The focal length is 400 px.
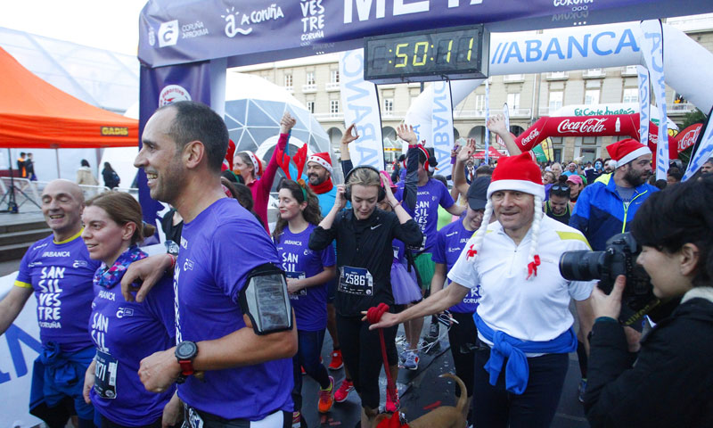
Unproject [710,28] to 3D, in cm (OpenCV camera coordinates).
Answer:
(2593, -1354, 2920)

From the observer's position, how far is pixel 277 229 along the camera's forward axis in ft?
12.0

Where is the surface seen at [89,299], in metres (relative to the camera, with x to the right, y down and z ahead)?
(-1.63, 0.52, 2.44)

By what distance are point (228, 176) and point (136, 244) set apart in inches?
68.6

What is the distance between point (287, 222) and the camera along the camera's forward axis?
11.9 ft

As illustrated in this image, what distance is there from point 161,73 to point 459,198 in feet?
13.8

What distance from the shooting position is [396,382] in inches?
148

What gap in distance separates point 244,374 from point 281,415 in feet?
0.74

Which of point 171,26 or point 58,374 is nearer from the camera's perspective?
point 58,374

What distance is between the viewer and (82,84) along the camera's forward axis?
13602 millimetres

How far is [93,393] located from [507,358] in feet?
7.12

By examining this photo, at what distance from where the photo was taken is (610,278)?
4.63 feet

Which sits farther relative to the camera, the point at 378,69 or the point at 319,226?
the point at 378,69

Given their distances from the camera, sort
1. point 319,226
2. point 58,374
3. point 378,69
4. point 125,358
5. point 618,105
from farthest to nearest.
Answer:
point 618,105 → point 378,69 → point 319,226 → point 58,374 → point 125,358

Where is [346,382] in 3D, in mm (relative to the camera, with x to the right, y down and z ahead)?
(-95, 1563, 3711)

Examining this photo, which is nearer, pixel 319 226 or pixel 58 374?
pixel 58 374

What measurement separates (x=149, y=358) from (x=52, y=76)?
14.7 meters

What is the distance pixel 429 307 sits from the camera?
234 centimetres

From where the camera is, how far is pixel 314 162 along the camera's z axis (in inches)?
185

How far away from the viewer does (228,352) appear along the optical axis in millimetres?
1275

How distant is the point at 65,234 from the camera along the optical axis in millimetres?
2553

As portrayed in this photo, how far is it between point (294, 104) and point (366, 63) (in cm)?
1615

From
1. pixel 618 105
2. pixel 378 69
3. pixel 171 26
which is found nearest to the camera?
pixel 378 69
